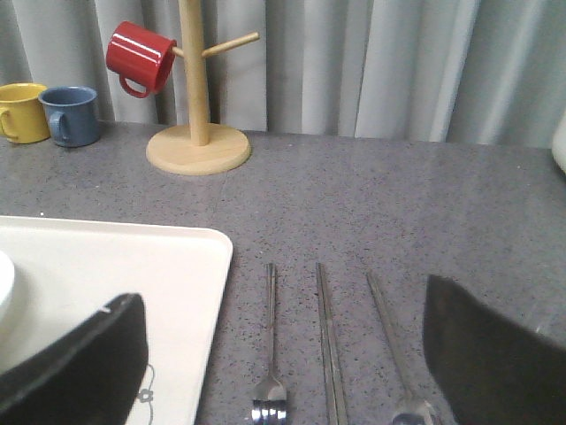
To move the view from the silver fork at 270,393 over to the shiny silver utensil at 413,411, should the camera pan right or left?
right
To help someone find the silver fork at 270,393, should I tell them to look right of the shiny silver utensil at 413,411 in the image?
no
